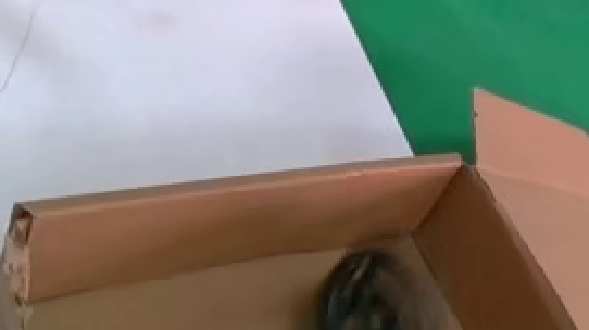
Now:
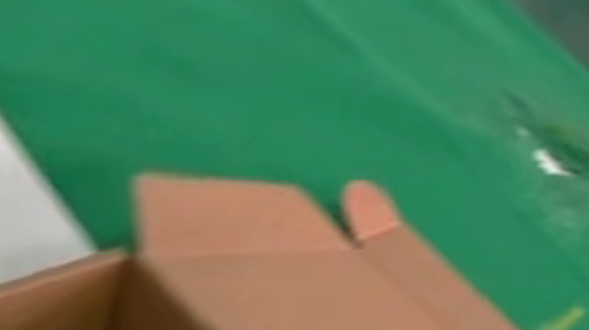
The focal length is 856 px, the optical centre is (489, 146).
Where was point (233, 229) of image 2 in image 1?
[540, 160]
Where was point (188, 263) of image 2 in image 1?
[509, 184]
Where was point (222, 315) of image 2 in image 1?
[535, 242]
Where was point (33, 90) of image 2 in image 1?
out of view
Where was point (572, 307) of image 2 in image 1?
out of view
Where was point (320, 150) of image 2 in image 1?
out of view
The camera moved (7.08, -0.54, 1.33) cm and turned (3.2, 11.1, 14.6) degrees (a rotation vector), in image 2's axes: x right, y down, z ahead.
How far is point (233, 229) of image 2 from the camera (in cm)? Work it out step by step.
Match in image 1: (540, 160)
Lens distortion: small
Corrected for the turn = (540, 160) rotated by (-3.2, -11.1, -14.6) degrees = (383, 216)
Shift in x = 383 - 233 = 150 px
Pixels from centre = 383 - 489 = -106 px
Depth = (focal length × move right - pixels from centre × move ahead) / shift = (856 × 7.08 - (-106) × 1.33) / 150 = (6060.48 - (-140.98)) / 150 = 6201.46 / 150 = 41.3 cm
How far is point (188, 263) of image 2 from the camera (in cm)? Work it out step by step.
Match in image 1: (509, 184)
Lens distortion: small
Corrected for the turn = (509, 184) rotated by (-3.2, -11.1, -14.6) degrees = (359, 247)
Shift in x = 359 - 188 = 171 px
Pixels from centre = 359 - 489 = -130 px
Depth = (focal length × move right - pixels from centre × move ahead) / shift = (856 × 7.08 - (-130) × 1.33) / 171 = (6060.48 - (-172.9)) / 171 = 6233.38 / 171 = 36.5 cm
